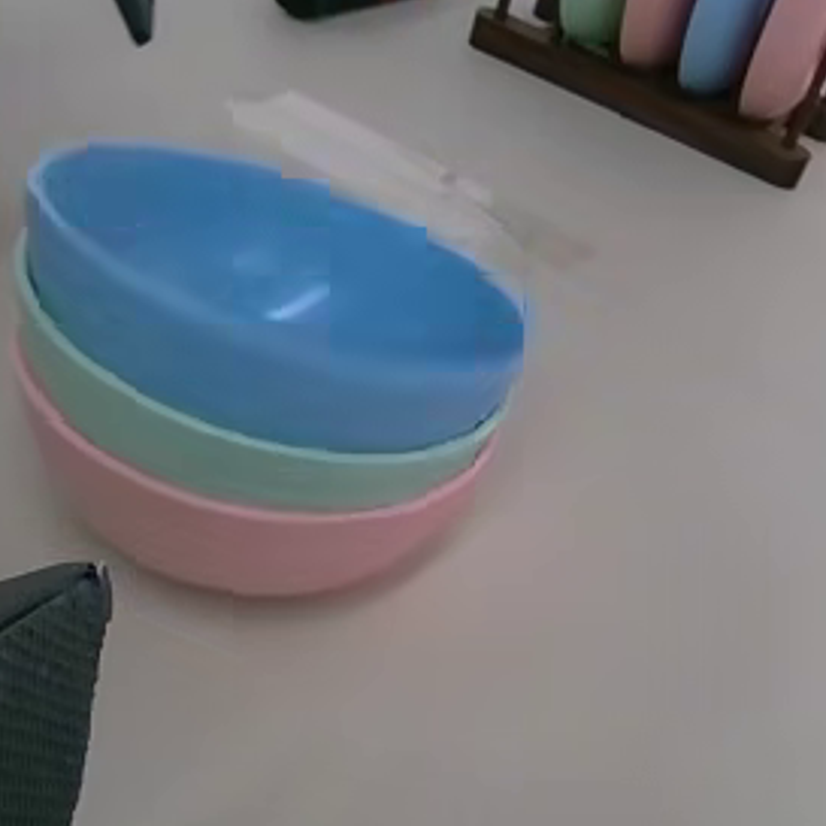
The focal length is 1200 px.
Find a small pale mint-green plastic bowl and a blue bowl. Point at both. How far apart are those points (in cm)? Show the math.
Small pale mint-green plastic bowl: pixel (228, 467), depth: about 27.7 cm
Blue bowl: pixel (267, 255), depth: about 36.7 cm
Difference across the image: about 6.5 cm
Depth difference = 36.7 - 27.7 = 9.0 cm
Total distance = sqrt(difference across the image^2 + depth difference^2) = sqrt(6.5^2 + 9.0^2) = 11.1 cm
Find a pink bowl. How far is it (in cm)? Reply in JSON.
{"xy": [189, 537], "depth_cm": 29.5}
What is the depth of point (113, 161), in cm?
32.3
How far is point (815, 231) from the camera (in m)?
0.625
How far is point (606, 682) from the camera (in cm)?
33.4
